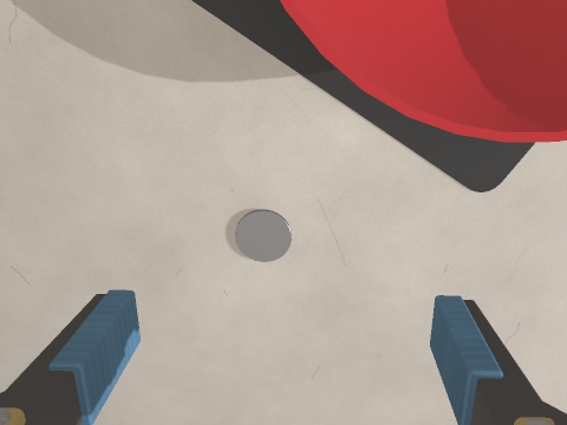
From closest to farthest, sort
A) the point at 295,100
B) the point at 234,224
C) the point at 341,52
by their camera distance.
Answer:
the point at 341,52 → the point at 295,100 → the point at 234,224

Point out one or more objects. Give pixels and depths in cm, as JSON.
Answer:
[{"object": "coin", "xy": [264, 235], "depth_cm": 20.7}]

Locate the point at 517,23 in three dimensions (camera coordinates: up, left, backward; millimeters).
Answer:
(64, -79, -162)

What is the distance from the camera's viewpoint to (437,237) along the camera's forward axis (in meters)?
0.204

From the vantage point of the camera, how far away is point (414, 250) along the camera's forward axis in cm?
20.7

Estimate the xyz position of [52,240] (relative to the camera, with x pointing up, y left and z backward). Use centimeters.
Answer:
(-1.2, 9.8, -21.6)

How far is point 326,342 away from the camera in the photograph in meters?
0.228

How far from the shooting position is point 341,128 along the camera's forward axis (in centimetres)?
19.0

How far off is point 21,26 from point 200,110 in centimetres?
6.9

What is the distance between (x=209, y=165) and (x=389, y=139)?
7.2cm

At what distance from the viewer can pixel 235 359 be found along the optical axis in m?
0.235

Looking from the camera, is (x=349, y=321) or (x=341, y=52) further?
(x=349, y=321)

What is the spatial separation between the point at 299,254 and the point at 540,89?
111mm

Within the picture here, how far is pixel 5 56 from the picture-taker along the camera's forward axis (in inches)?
7.40

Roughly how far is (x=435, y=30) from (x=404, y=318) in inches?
4.88

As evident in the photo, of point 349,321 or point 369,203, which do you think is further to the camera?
point 349,321

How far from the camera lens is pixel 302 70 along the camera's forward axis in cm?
18.2

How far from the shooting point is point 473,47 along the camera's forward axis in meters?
0.160
